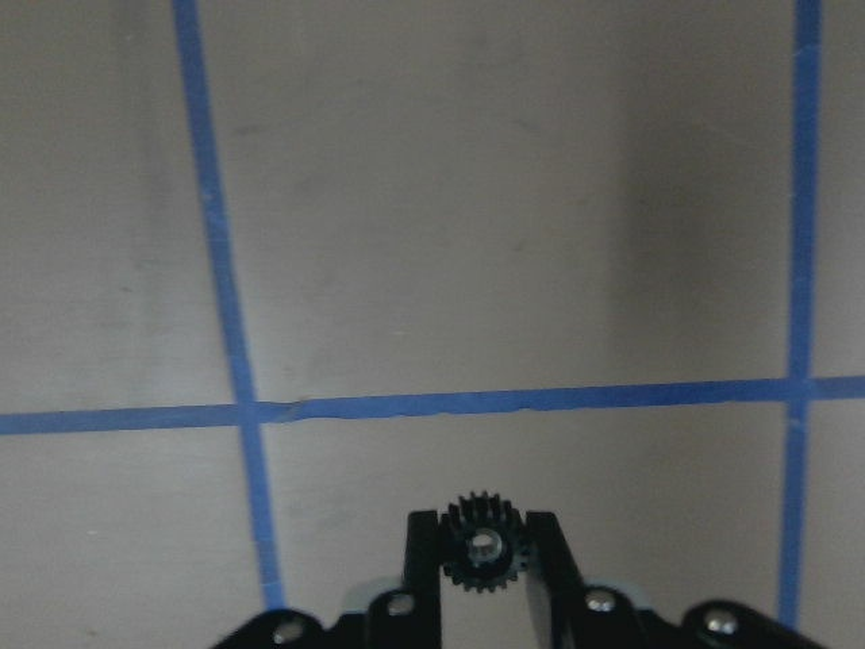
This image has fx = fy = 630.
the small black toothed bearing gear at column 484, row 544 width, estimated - 18 millimetres.
